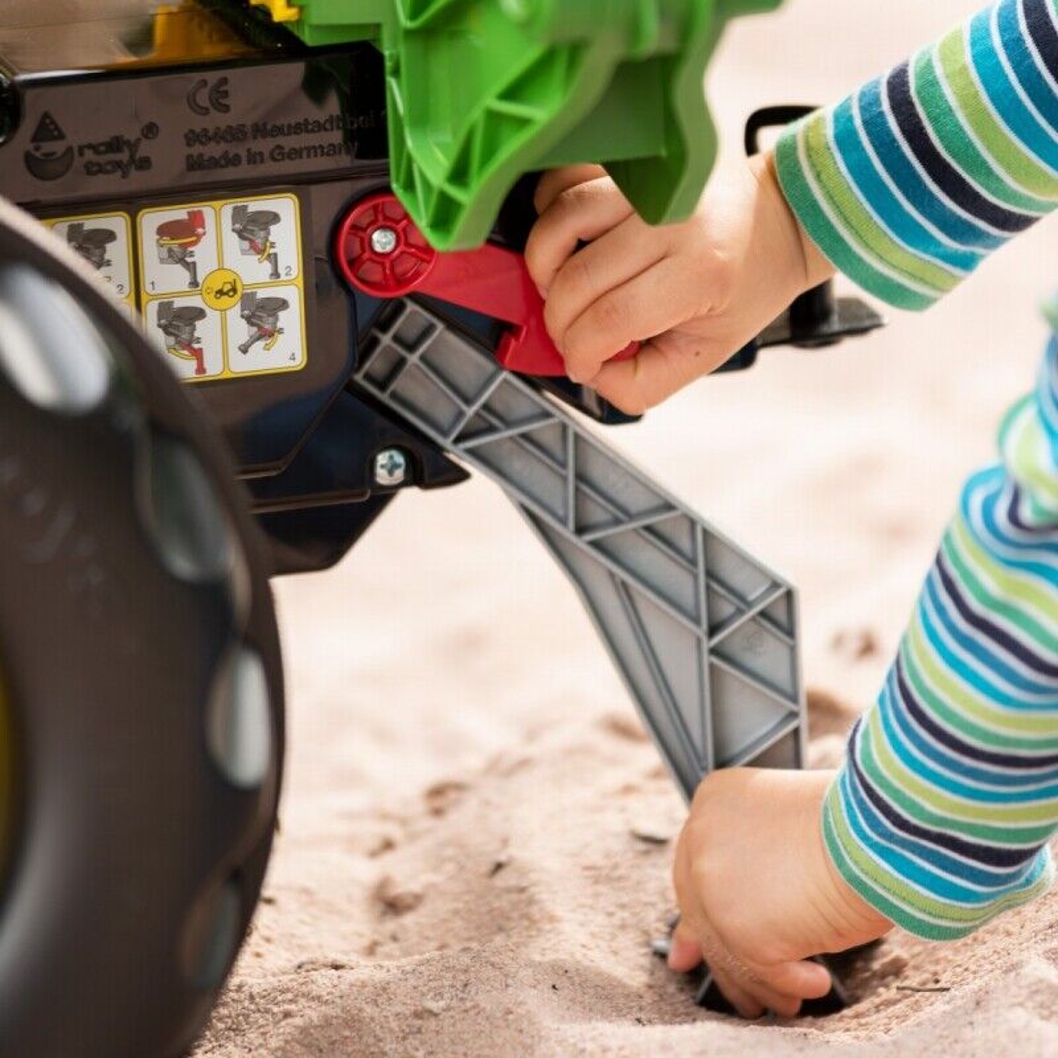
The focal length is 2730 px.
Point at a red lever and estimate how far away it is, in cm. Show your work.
Pixel: (448, 279)
Opposite edges: (343, 221), (626, 359)
Size in pixels = √((626 - 343)² + (359 - 221)²) = 315 px
True size ≈ 9.3 cm
Depth = focal length × true size / size in pixels = 2730 × 9.3 / 315 = 80.6 cm
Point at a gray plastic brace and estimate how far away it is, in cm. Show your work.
Pixel: (616, 552)
Opposite edges: (390, 310), (803, 758)
Size in pixels = √((803 - 390)² + (758 - 310)²) = 609 px
True size ≈ 19.0 cm
Depth = focal length × true size / size in pixels = 2730 × 19.0 / 609 = 85.2 cm
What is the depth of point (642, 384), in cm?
81.2
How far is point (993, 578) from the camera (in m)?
0.716
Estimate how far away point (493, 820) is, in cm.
101.8
